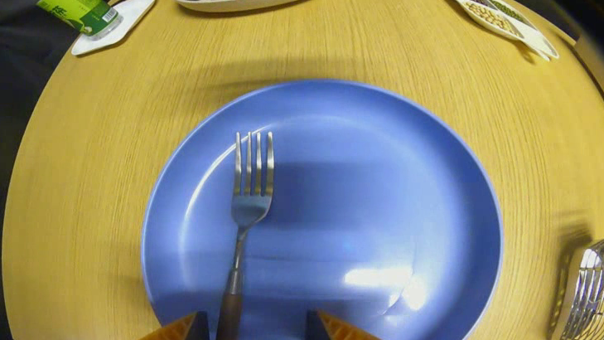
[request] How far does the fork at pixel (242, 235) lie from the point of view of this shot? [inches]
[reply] 6 in
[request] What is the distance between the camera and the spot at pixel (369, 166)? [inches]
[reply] 6 in
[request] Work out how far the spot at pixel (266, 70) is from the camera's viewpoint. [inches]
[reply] 8 in
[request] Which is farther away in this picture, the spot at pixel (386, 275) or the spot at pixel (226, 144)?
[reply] the spot at pixel (226, 144)
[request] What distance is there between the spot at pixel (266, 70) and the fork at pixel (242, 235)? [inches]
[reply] 6 in
